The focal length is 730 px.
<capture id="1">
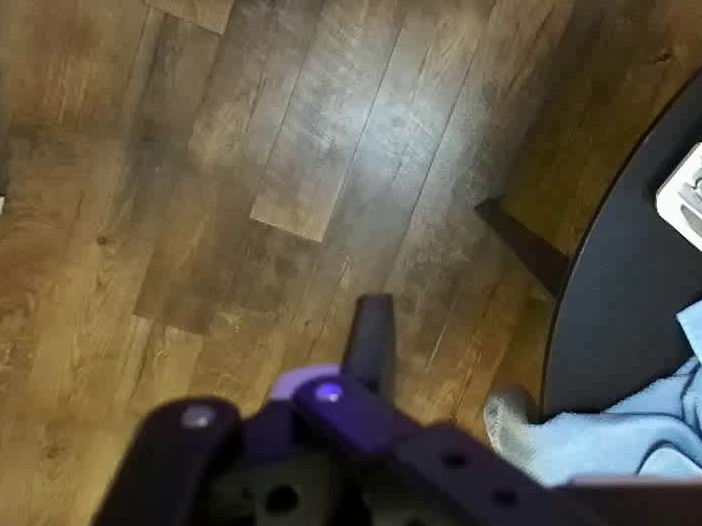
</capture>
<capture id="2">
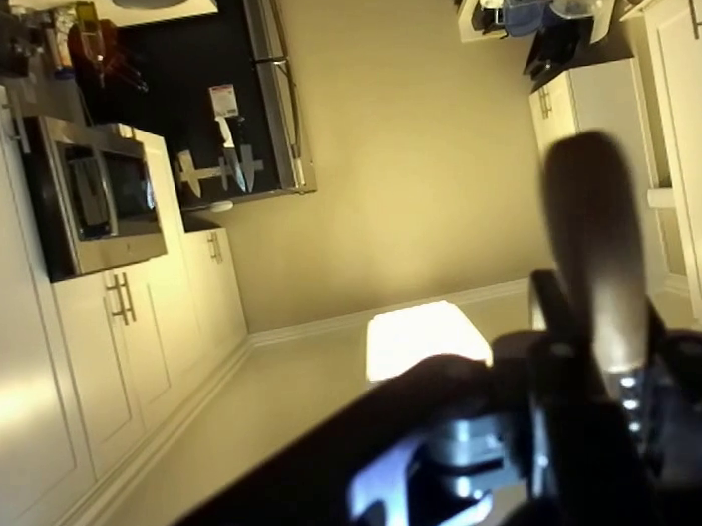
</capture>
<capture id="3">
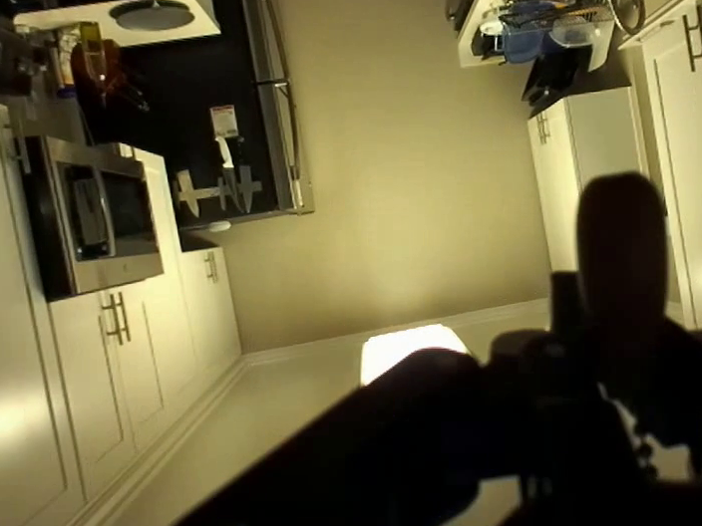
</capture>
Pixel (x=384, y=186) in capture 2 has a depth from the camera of 156.0 inches.
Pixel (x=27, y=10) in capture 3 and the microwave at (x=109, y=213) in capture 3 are 30.5 inches apart.
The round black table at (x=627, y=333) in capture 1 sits 20.6 inches from the camera.
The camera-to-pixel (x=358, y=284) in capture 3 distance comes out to 156.0 inches.
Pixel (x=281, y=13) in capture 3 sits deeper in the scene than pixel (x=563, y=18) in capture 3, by 23.4 inches.
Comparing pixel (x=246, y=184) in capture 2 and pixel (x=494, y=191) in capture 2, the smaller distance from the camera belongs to pixel (x=246, y=184) in capture 2.
